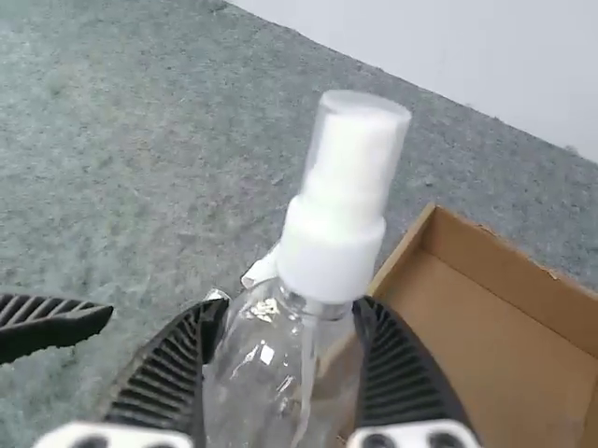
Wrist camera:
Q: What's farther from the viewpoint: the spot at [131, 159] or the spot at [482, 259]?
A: spot at [131, 159]
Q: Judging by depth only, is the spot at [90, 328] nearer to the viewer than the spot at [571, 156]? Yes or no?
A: yes
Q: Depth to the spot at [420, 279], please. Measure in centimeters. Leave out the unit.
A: 36.8
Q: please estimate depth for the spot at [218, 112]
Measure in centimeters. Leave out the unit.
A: 47.0
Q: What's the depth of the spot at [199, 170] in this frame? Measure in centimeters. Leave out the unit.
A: 41.9
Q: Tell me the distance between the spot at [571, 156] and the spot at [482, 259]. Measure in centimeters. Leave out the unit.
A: 23.8
